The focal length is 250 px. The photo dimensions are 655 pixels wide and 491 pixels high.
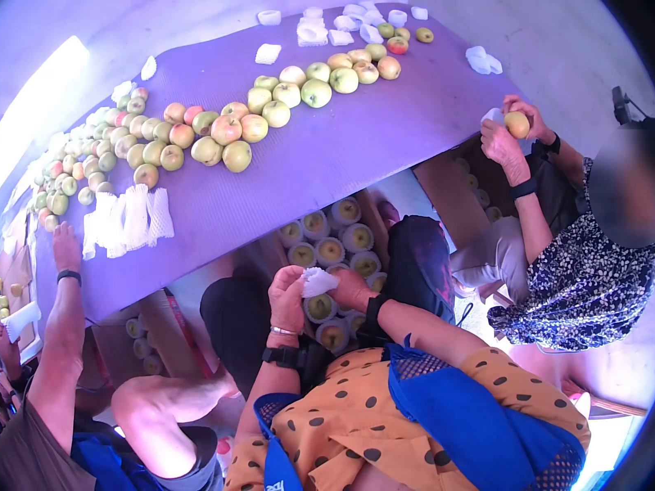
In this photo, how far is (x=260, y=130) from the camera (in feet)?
1.503

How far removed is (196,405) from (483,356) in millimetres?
534

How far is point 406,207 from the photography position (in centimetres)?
90.5

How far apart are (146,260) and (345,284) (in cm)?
41.8

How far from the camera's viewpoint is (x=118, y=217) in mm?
420

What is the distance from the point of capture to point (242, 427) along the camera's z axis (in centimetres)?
30.4

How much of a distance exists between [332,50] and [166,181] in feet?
2.030

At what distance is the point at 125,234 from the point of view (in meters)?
0.415

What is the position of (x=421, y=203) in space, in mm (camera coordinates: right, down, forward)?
(363, -158, 907)

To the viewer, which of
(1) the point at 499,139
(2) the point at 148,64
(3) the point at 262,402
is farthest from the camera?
(2) the point at 148,64

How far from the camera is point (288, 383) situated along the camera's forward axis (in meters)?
0.353

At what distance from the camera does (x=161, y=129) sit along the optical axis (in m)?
0.466

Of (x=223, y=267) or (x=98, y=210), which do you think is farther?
(x=223, y=267)

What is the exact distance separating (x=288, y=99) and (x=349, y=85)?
15.1 centimetres

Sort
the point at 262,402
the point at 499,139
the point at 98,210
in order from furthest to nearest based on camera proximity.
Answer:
the point at 98,210
the point at 499,139
the point at 262,402

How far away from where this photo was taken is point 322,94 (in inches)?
19.15

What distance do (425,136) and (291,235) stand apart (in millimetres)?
459

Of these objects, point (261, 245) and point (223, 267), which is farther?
point (223, 267)

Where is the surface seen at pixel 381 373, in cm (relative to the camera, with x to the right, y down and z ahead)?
(7.2, 16.3, 28.7)

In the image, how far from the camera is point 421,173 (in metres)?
0.830

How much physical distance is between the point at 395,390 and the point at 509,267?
0.418 metres

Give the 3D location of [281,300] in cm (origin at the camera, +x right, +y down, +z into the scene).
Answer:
(-7.3, 8.9, 39.7)

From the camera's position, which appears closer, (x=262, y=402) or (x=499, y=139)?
(x=262, y=402)
